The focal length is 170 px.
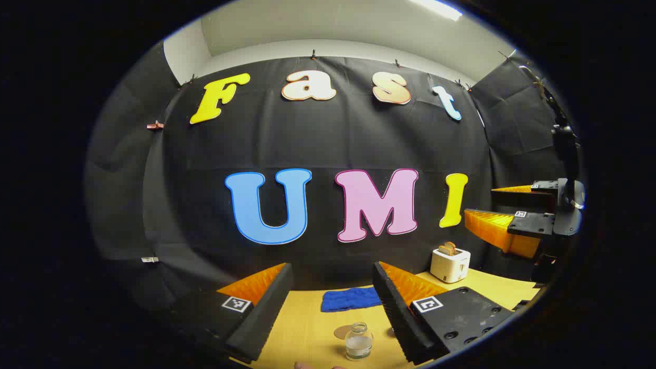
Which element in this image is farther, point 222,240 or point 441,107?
point 441,107

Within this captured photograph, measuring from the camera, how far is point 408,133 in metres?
0.66

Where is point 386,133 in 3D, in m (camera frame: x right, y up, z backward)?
(0.240, 0.241, -0.650)

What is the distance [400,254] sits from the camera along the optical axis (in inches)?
25.90

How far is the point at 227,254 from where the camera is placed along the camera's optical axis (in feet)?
1.90

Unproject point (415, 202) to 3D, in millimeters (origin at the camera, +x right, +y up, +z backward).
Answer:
(375, -86, -659)

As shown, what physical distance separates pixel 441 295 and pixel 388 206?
0.60 m

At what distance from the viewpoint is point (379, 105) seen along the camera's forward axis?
656mm

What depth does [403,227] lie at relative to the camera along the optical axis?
0.65 m

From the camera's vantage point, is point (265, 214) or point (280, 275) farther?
point (265, 214)

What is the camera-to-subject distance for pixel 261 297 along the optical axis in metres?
0.08

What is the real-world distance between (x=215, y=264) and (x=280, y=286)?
2.487 feet

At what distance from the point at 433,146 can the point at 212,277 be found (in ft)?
4.32

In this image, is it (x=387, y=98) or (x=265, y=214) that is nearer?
(x=265, y=214)

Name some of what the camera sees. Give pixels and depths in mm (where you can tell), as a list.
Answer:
- wooden table (308, 331)
- small clear glass water bottle (358, 340)
- white toaster (450, 263): 533 mm
- folded blue cloth (350, 299): 553 mm

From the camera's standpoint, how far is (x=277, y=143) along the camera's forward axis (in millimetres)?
597

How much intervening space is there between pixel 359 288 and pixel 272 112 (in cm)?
94.6

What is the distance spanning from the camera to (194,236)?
0.57 m
